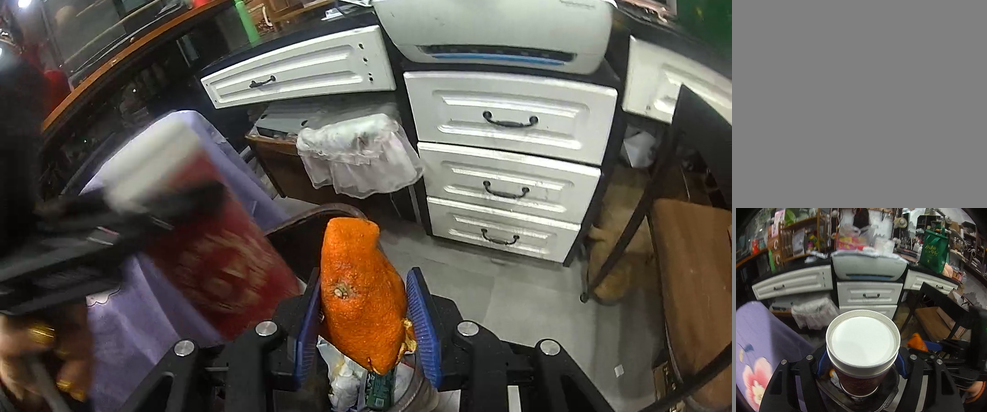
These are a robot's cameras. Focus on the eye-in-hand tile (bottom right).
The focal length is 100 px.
camera-nearest of the peel near (916, 341) and the surface at (938, 311): The peel near (916, 341).
Euclidean the peel near (916, 341)–the red paper cup near (862, 346): 12.1 cm.
straight-line distance the surface at (893, 265) to the surface at (794, 342): 57.6 cm.
depth reading for the surface at (924, 305): 95.1 cm.
shallower of the surface at (893, 265) and the red paper cup near (862, 346): The red paper cup near (862, 346).
the surface at (782, 330) depth from viewpoint: 21.5 cm.
nearer to lens (the surface at (926, 270) / the surface at (794, 342)): The surface at (794, 342).
the surface at (928, 293) observed depth: 46.7 cm.
